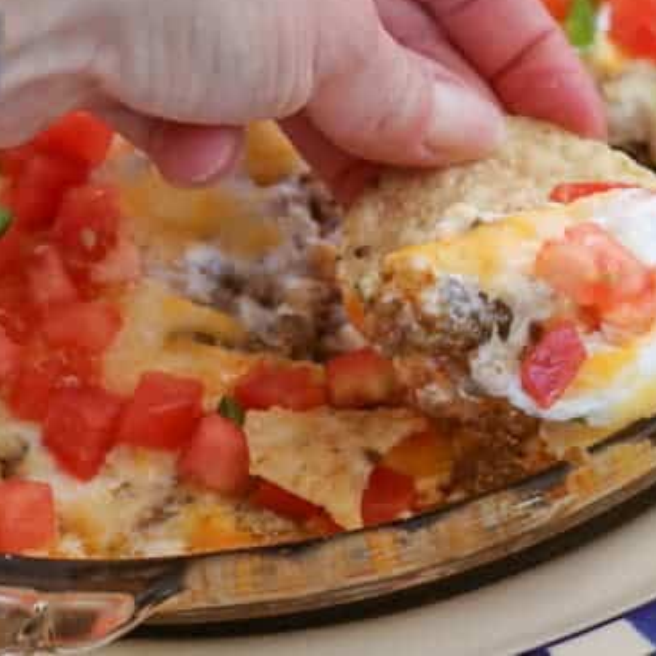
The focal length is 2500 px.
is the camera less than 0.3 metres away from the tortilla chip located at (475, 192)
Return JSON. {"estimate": false}
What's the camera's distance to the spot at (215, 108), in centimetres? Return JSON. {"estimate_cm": 40.1}
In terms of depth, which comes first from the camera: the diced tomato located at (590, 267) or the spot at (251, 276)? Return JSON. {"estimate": "diced tomato located at (590, 267)"}
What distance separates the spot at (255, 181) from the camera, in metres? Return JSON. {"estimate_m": 0.495}
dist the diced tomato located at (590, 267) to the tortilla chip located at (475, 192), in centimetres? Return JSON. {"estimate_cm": 4.2}
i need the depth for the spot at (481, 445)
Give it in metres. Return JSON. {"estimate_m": 0.436}
